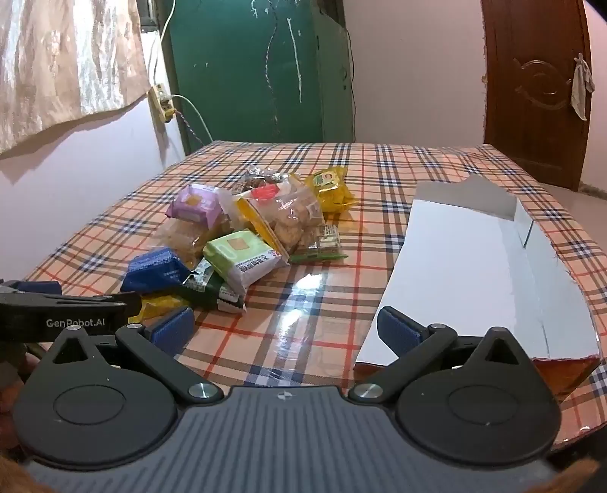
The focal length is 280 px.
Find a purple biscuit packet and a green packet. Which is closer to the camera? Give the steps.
Purple biscuit packet: pixel (197, 202), depth ≈ 30.7 cm
Green packet: pixel (203, 290), depth ≈ 23.9 cm
Compare the depths: 23.9 < 30.7
Answer: green packet
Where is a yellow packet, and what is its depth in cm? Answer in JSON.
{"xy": [327, 184], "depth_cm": 36.2}
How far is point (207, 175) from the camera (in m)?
0.54
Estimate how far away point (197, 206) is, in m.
0.30
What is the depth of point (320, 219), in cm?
31.5
